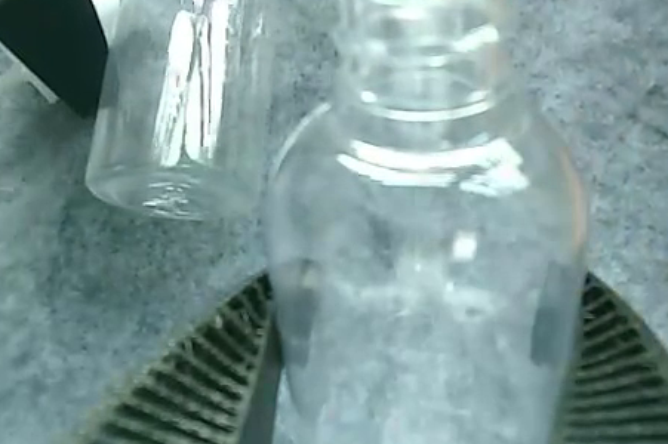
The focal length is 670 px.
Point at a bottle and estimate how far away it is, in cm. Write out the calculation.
Location: (175, 73)
Edge pixels: (118, 13), (271, 41)
Apparent span = √((271 - 118)² + (41 - 13)²) = 156 px
Physical span ≈ 4.4 cm
Distance = focal length × physical span / apparent span = 670 × 4.4 / 156 = 18.9 cm
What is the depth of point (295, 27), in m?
0.21
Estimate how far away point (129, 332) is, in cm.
17.2
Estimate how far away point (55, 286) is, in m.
0.18
